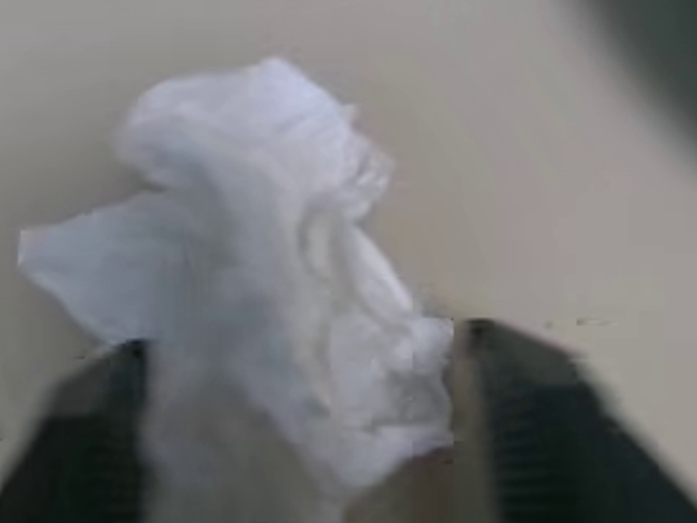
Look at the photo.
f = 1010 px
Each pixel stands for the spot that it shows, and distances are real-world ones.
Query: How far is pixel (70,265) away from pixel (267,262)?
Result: Approximately 3.4 cm.
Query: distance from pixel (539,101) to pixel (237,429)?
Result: About 6.4 cm, straight-line.
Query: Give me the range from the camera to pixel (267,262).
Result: Estimated at 11.6 cm.
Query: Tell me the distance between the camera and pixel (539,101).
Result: About 14.6 cm from the camera.
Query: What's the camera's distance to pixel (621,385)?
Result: Estimated at 12.8 cm.
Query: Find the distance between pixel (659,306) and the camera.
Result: I'd estimate 13.1 cm.
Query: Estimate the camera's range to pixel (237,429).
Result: Approximately 11.8 cm.
